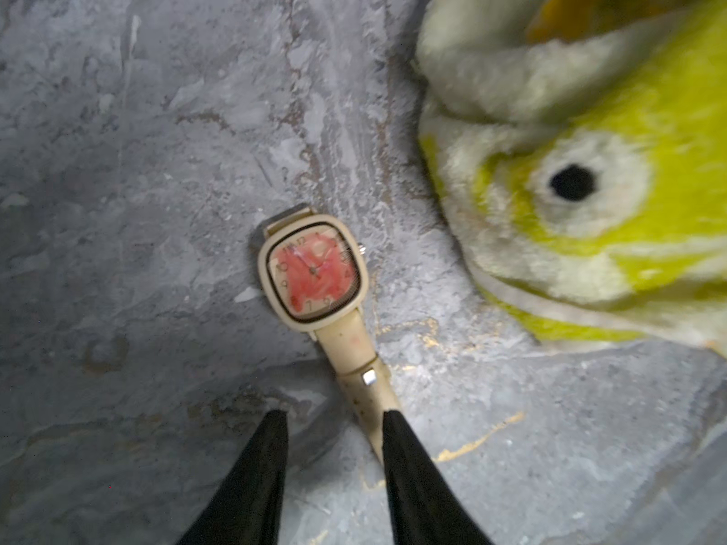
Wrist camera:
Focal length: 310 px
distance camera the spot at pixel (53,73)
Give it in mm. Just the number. 90
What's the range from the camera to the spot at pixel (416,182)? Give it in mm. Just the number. 122
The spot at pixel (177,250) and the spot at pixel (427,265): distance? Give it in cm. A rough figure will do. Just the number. 9
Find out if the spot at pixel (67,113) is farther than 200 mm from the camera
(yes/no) no
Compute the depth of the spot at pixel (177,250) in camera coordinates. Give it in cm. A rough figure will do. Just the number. 10
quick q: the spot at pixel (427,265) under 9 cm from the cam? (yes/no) no
